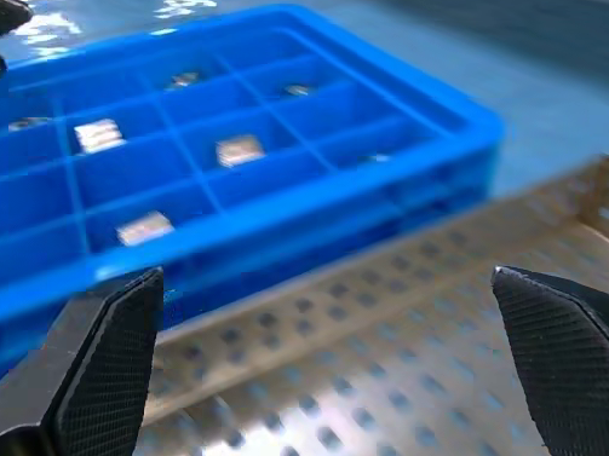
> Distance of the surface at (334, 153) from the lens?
Close to 24.4 centimetres.
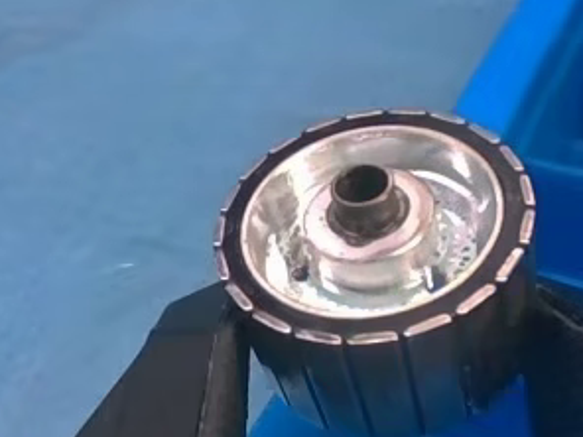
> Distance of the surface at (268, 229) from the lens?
Close to 10.2 centimetres.
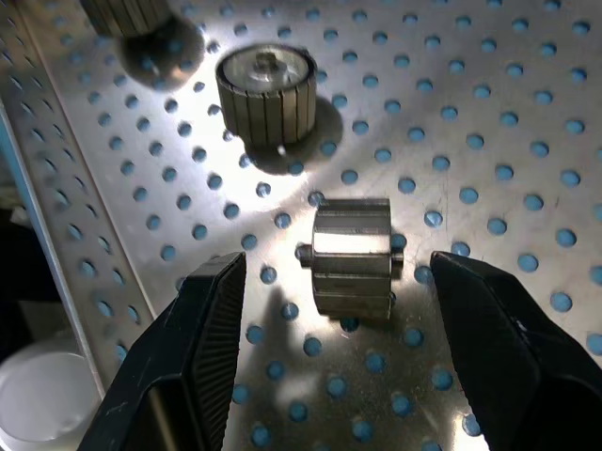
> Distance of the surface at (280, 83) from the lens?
Close to 12.5 centimetres.
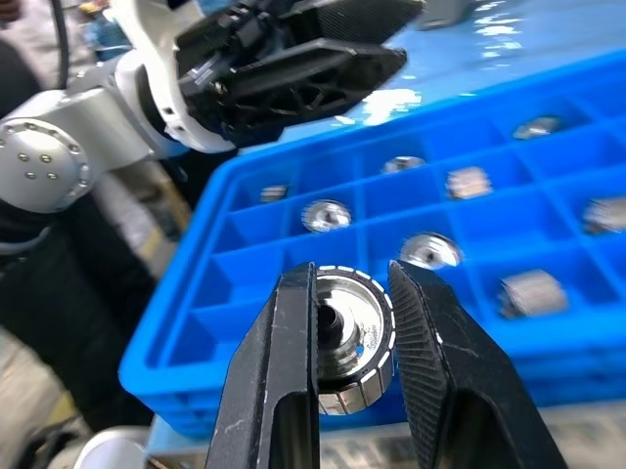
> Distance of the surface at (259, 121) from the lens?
Close to 16.3 centimetres.
